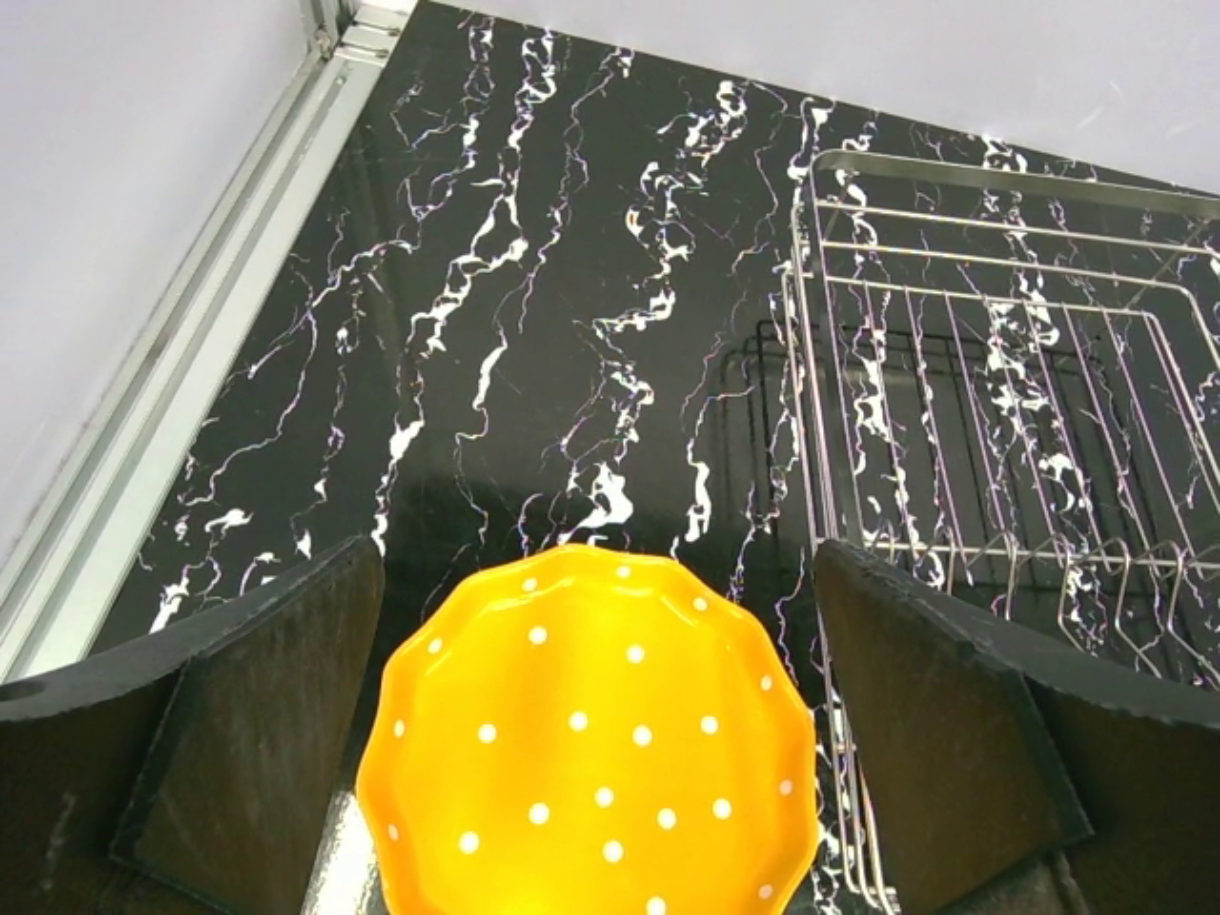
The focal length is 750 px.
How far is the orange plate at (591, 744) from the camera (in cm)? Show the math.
Physical size ≈ 19.2 cm
Edges: (374, 730), (811, 730)
Apparent size = 811 - 374 = 437 px
Distance = focal length · physical size / apparent size = 750 · 19.2 / 437 = 33.0 cm
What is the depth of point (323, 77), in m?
0.588
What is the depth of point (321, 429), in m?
0.429
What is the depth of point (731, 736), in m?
0.342
